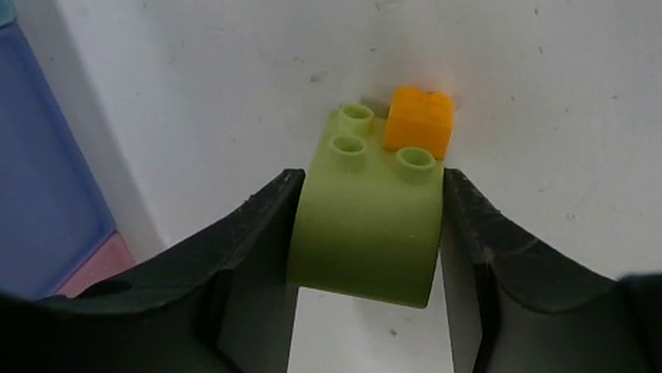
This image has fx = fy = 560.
Could you tell me the width of the small orange brick?

Approximately 1.6 centimeters.

From where this photo was taken, how far away is the small orange brick?

About 13.6 centimeters.

How far from the medium blue bin at <20, 215> is the small orange brick at <420, 122>?

My estimate is 11.5 centimeters.

